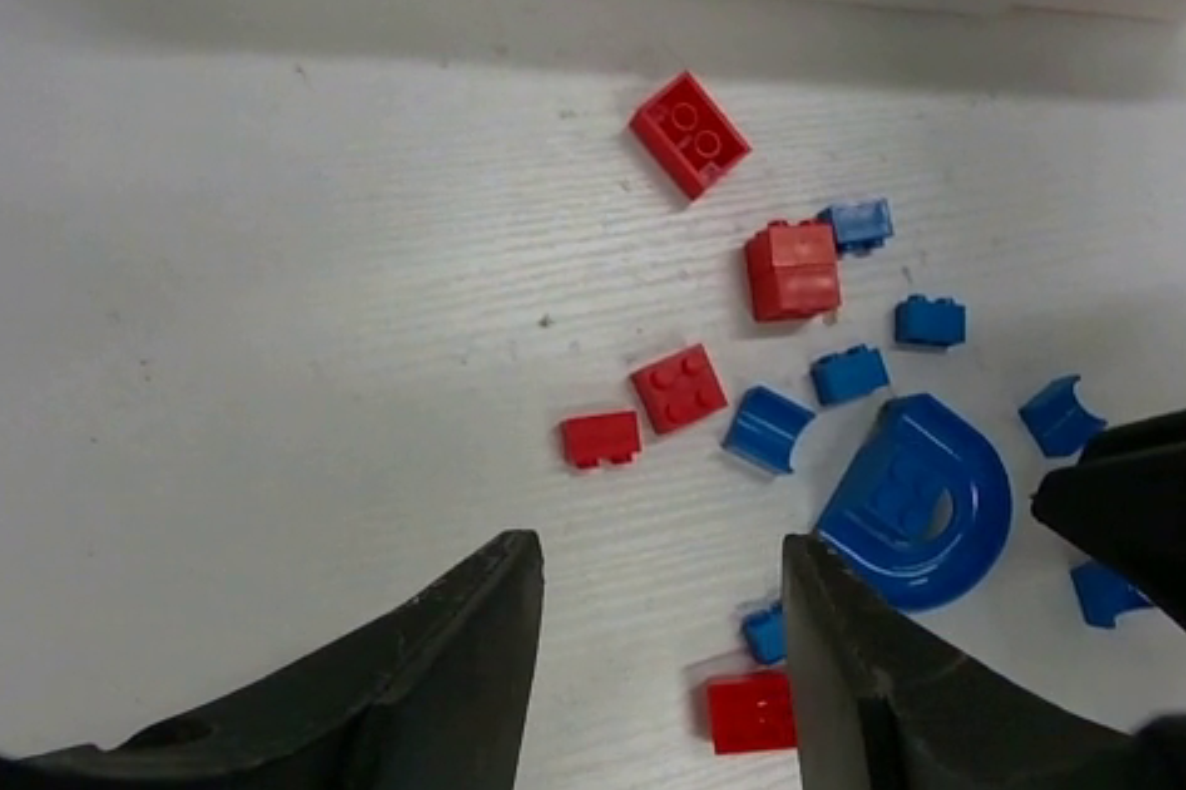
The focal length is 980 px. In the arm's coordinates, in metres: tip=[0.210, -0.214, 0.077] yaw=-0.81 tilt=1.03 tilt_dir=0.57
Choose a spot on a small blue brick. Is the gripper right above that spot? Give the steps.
Small blue brick: pixel (853, 372)
Spot straight below the gripper: (587, 556)
Offset right in the picture ≈ 0.062 m
Offset up in the picture ≈ 0.043 m
Picture right, in the arm's axes = (cos(yaw), sin(yaw)) = (cos(-0.81), sin(-0.81)) = (0.689, -0.724)
Picture up, in the arm's axes = (-sin(yaw), cos(yaw)) = (0.724, 0.689)
Move = offset right × picture right + offset up × picture up = 0.062 × (0.689, -0.724) + 0.043 × (0.724, 0.689) = (0.074, -0.015) m
Goal = tip + move = (0.210, -0.214) + (0.074, -0.015) = (0.284, -0.229) m
Distance to move = √(0.074² + (-0.015)²) = 0.076 m
Lined up (within 0.02 m)? 0.076 ≥ 0.02, so no
